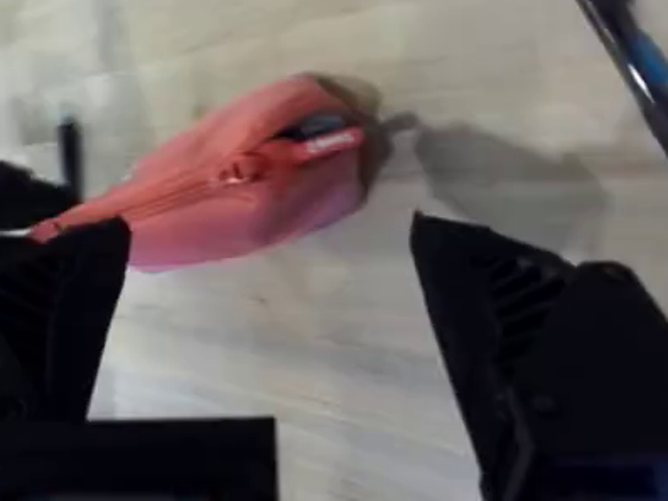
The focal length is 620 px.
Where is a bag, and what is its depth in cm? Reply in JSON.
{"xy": [250, 179], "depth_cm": 27.8}
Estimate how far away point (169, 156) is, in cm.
32.1
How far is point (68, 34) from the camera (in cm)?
49.1
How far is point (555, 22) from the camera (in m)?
0.261
